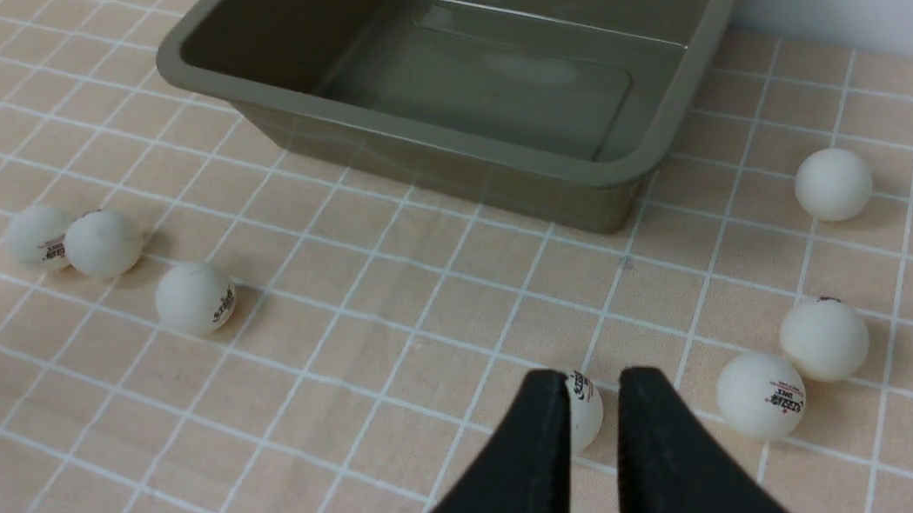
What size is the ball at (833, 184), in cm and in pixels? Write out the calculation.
Actual size ≈ 4.0 cm
Endpoints: (795, 184), (872, 184)
Apparent size = 872 − 795 = 77 px
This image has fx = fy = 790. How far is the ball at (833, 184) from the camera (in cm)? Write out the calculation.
Distance from the camera = focal length × actual size / apparent size = 790 × 4.0 / 77 = 41.0 cm
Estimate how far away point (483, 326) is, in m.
0.430
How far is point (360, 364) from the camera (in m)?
0.424
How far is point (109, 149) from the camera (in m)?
0.543
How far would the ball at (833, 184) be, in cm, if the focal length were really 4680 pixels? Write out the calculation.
Distance from the camera = focal length × actual size / apparent size = 4680 × 4.0 / 77 = 243.1 cm
